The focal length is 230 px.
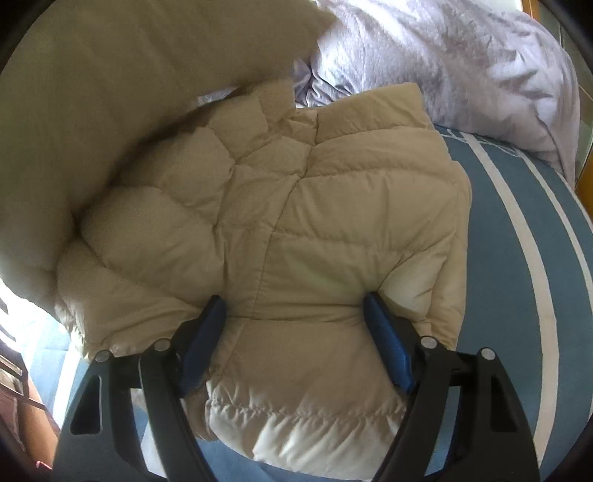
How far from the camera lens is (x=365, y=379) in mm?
78

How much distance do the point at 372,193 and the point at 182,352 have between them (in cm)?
10.4

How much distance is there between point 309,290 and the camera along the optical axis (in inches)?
4.14

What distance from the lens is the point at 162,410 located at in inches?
1.65

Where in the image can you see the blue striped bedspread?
(519,267)

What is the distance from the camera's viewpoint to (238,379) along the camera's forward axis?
0.08 metres

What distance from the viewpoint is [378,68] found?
0.24m

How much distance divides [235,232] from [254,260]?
1.8cm

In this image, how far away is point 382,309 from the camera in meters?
0.09

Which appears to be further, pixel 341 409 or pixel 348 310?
pixel 348 310

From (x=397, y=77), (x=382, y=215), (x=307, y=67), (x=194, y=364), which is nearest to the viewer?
(x=194, y=364)

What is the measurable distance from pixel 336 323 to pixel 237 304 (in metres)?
0.05

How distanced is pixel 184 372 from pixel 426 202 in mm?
123

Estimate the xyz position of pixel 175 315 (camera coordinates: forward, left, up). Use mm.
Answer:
(95, 59, -36)

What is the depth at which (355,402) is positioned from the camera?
70 millimetres

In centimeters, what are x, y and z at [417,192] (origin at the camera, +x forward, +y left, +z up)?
(9.6, -5.8, 2.3)

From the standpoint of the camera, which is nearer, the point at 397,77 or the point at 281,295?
the point at 281,295

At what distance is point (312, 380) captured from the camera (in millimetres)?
81
